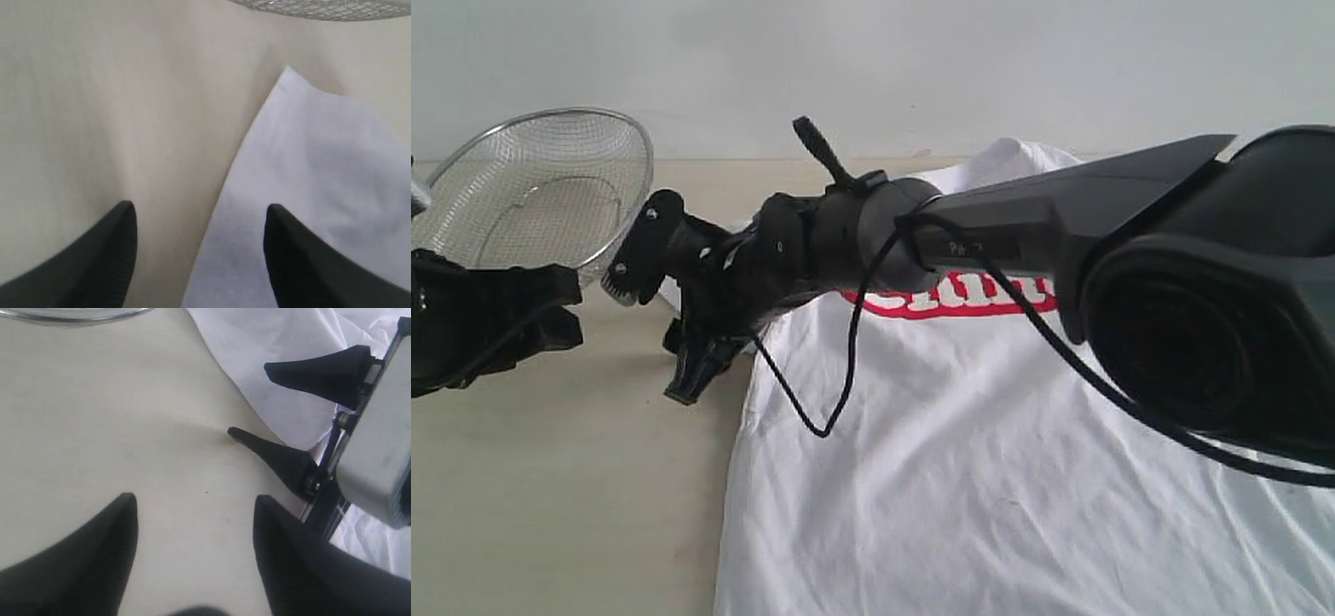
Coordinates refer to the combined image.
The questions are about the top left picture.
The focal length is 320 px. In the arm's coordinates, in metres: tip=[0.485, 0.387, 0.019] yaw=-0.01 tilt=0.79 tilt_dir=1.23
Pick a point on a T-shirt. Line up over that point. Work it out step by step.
T-shirt: at (320, 193)
Spot straight below the gripper: (188, 229)
Offset right in the picture: about 0.071 m
Offset up in the picture: about 0.022 m
Picture right, in the arm's axes = (cos(yaw), sin(yaw)) = (cos(-0.01), sin(-0.01)) = (1.000, -0.010)
Picture up, in the arm's axes = (-sin(yaw), cos(yaw)) = (0.010, 1.000)
Move = offset right * picture right + offset up * picture up = 0.071 * (1.000, -0.010) + 0.022 * (0.010, 1.000) = (0.071, 0.021) m
Target = tip + move = (0.485, 0.387) + (0.071, 0.021) = (0.556, 0.408) m
Length of the move = sqrt(0.071^2 + 0.021^2) = 0.074 m
Lined up to begin with (within 0.02 m)? 0.074 >= 0.02, so no
